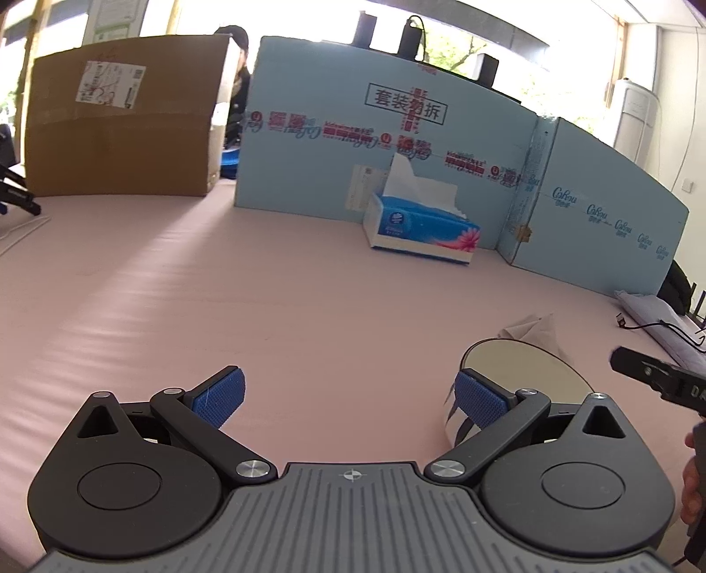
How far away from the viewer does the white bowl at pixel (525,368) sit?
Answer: It's about 0.199 metres away.
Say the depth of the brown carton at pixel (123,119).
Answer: Roughly 0.389 metres.
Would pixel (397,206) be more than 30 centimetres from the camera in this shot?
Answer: Yes
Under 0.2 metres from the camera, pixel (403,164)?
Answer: No
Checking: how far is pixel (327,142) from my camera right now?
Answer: 0.458 metres from the camera.
